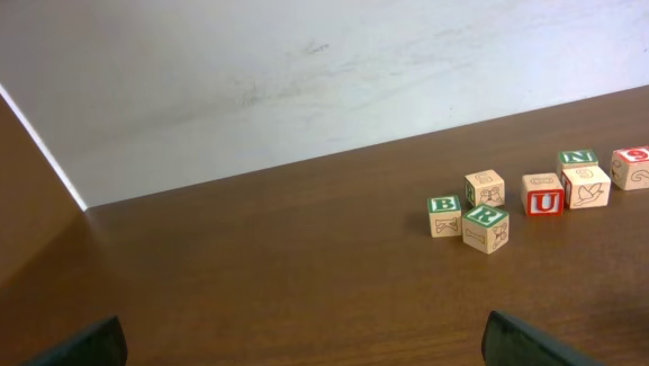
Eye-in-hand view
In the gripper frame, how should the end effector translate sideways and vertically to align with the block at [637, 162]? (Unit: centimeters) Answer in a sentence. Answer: Move 31.6 cm right and 4.5 cm down.
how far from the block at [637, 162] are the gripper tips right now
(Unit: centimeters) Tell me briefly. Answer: Around 41.1 cm, I'd say.
